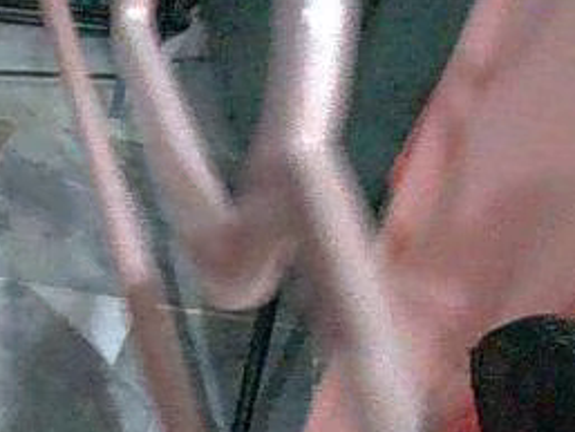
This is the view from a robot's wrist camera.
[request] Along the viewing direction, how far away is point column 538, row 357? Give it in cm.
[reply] 9.4cm from the camera.
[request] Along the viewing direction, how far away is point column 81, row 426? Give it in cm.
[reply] 88.6cm from the camera.
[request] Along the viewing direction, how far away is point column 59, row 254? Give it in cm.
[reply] 102.9cm from the camera.
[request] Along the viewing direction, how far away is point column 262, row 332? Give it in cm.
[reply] 80.8cm from the camera.
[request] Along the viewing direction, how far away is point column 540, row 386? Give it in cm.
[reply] 9.2cm from the camera.
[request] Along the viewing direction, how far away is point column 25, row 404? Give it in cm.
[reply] 88.1cm from the camera.
